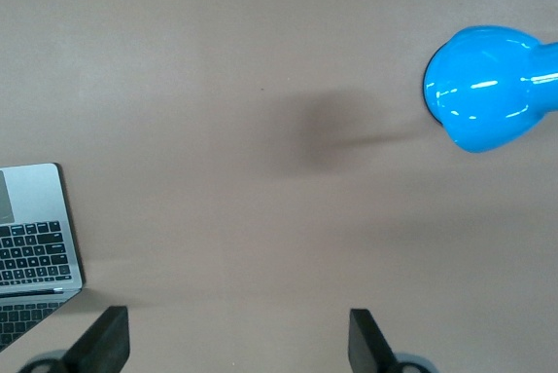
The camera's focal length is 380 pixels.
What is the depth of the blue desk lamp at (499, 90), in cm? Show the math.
Actual size ~ 10.5 cm
Opposite edges: (499, 26), (499, 145)
Apparent size = 145 - 26 = 119 px
Distance = focal length * actual size / apparent size = 380 * 10.5 / 119 = 33.5 cm
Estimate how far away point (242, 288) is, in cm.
62.6
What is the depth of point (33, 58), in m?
0.556
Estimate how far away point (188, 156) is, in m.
0.585
